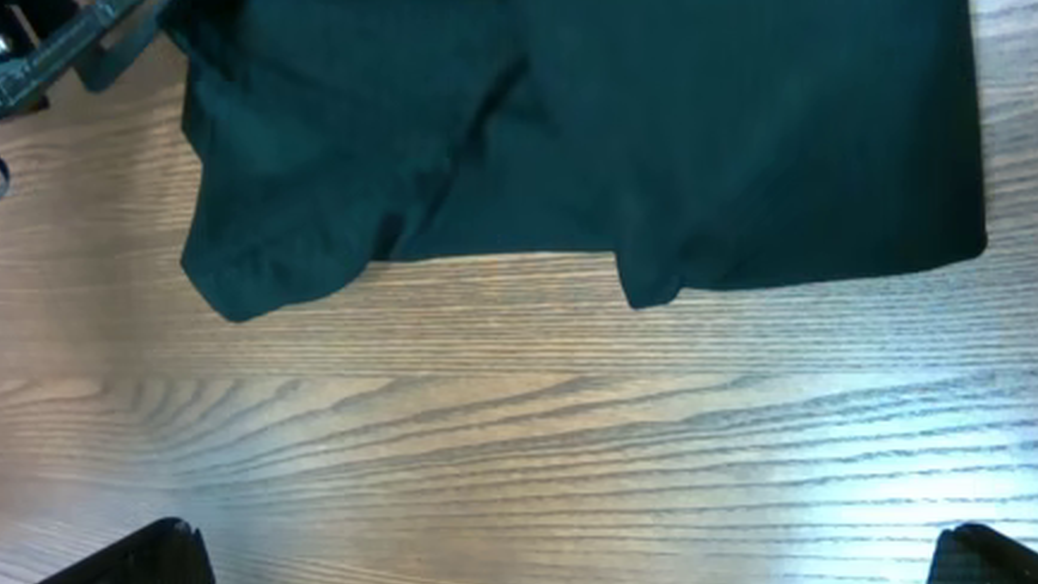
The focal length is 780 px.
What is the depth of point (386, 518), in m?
0.430
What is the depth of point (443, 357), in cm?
37.5
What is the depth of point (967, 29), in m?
0.237
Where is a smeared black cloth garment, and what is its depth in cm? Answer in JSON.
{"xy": [544, 51], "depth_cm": 26.6}
